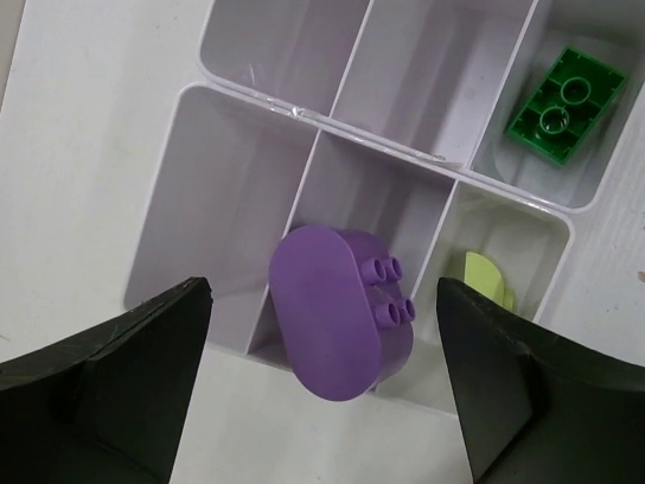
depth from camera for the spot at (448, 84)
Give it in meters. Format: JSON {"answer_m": 0.256}
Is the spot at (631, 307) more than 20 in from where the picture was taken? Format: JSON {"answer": false}
